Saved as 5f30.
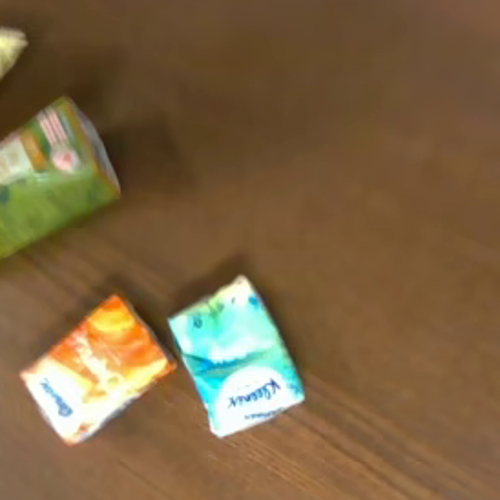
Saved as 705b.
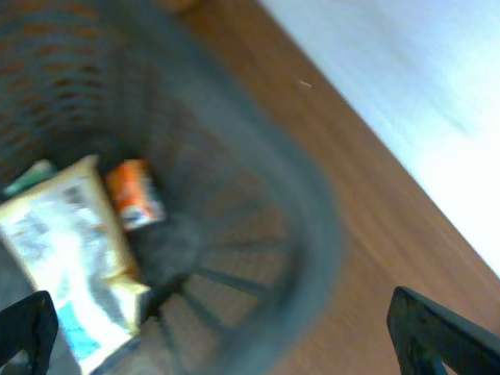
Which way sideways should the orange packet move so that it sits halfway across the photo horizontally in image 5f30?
right
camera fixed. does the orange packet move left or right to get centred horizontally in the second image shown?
right
